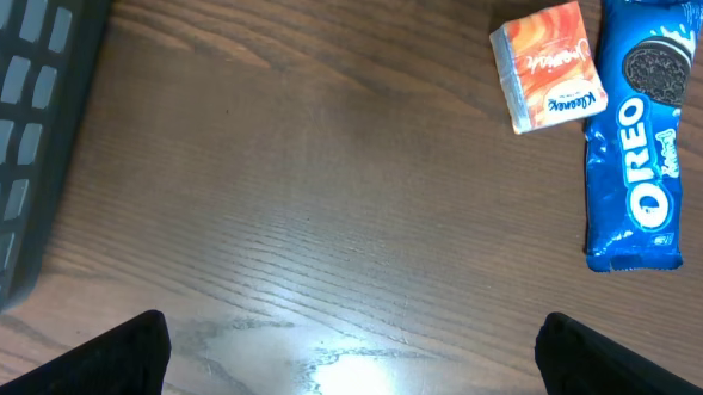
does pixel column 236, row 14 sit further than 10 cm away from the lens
Yes

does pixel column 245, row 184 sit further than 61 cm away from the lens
No

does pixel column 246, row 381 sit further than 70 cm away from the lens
No

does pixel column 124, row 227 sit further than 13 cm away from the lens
Yes

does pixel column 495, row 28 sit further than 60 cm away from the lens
No

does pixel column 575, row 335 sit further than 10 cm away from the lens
No

